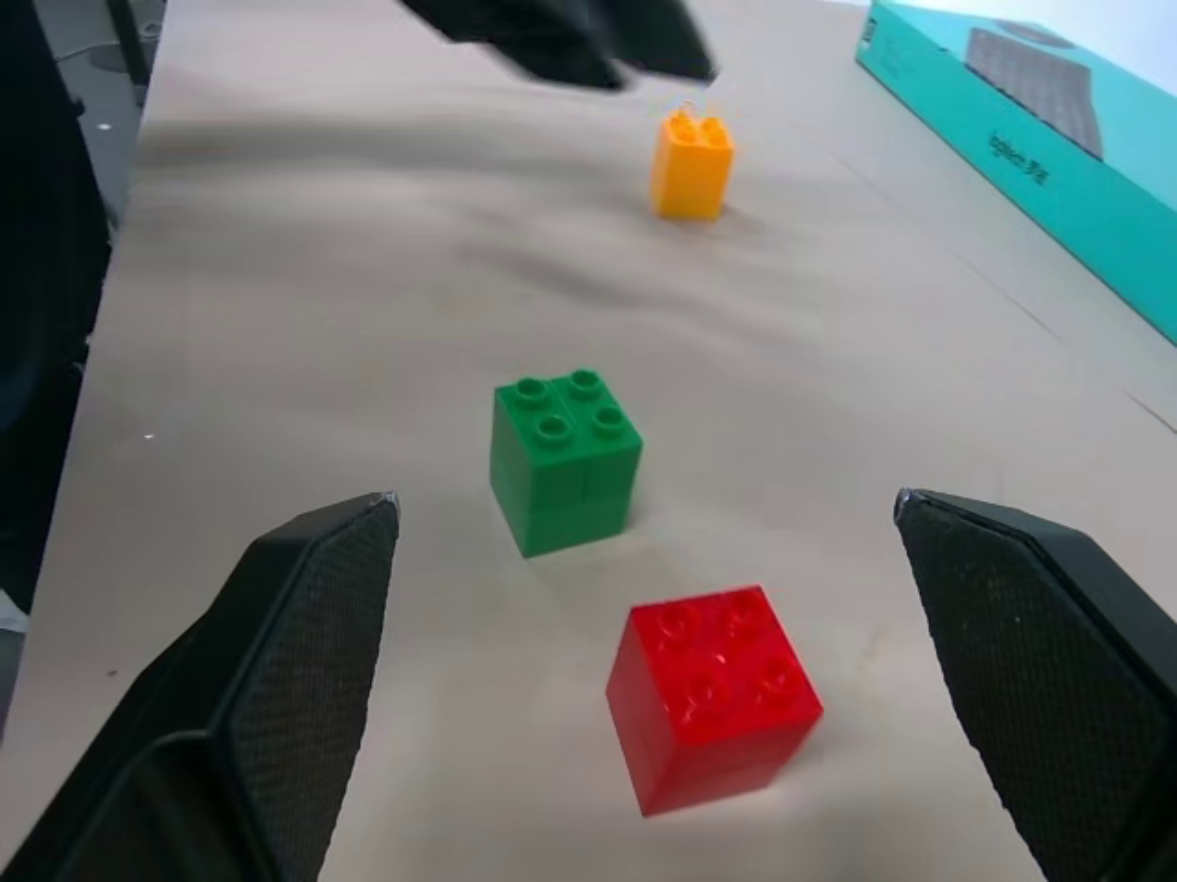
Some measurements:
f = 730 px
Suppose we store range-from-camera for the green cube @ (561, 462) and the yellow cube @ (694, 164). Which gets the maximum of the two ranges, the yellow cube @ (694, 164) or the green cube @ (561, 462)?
the yellow cube

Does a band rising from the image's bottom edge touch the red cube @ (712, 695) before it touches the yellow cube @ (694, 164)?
yes

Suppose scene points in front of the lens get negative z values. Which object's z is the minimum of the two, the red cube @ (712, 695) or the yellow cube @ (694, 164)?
the yellow cube

